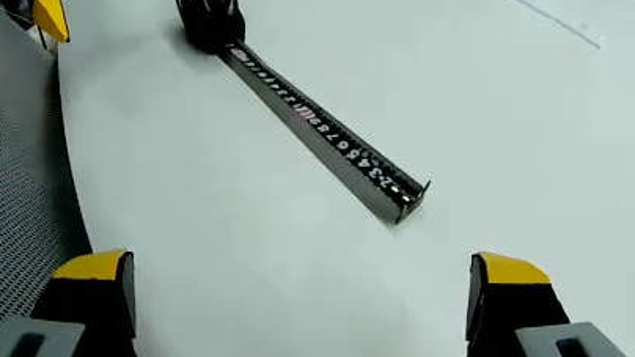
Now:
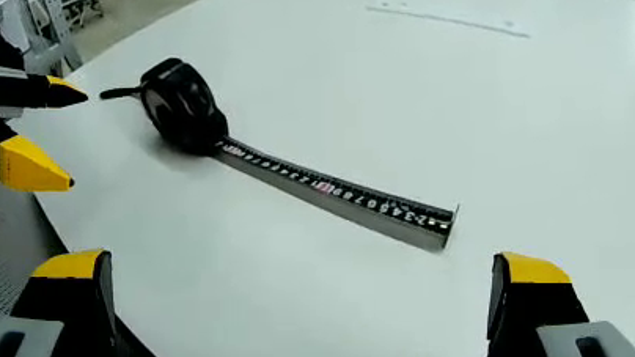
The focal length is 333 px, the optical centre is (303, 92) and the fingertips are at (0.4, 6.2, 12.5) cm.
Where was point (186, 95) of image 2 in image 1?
out of view
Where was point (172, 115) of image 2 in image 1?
[191, 6]
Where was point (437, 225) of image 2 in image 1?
[399, 195]
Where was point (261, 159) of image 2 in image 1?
[261, 69]
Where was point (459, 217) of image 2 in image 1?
[427, 195]
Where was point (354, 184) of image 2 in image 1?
[335, 120]
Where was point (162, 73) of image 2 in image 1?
out of view
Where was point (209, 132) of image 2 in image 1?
[223, 32]
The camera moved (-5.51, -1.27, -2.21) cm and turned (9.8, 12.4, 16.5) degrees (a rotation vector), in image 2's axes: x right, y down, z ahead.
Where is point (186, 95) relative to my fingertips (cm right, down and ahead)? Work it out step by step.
In image 1: out of view, so can't triangulate
Estimated depth ≈ 28.5 cm
Right of the camera ≈ -10.4 cm
Down from the camera ≈ 0.2 cm
Offset = (right, down, depth) - fingertips = (-10.4, 0.2, 28.5) - (0.4, 6.2, 12.5) = (-10.8, -6.0, 16.0) cm
If I closed now, would that point be between the fingertips? no
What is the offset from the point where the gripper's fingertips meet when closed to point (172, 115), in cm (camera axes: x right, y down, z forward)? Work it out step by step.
In image 1: (191, 6)
Lens distortion: small
Without the rotation = (191, 6) rotated by (-9.8, -12.4, -16.5) degrees = (93, 107)
Disparity in x = 93 - 172 = -79 px
Pixels from centre = 93 - 303 = -210 px
Depth = (focal length · move right - pixels from centre · move ahead) / disparity = (333 · (-5.51) - (-210) · (-2.21)) / (-79) = (-1834.83 - 464.1) / (-79) = -2298.93 / (-79) = 29.1 cm
Right of the camera ≈ -12.1 cm
Down from the camera ≈ 2.1 cm
Offset = (right, down, depth) - fingertips = (-12.1, 2.1, 29.1) - (0.4, 6.2, 12.5) = (-12.5, -4.1, 16.6) cm
If I closed now, would that point be between the fingertips? no
